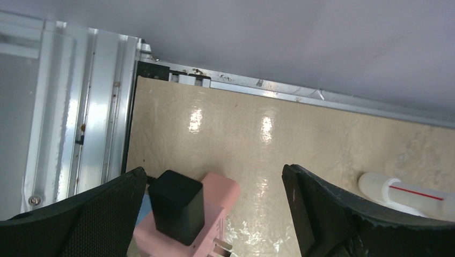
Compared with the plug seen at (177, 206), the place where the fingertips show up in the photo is higher.
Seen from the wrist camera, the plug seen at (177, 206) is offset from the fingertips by 3 centimeters left.
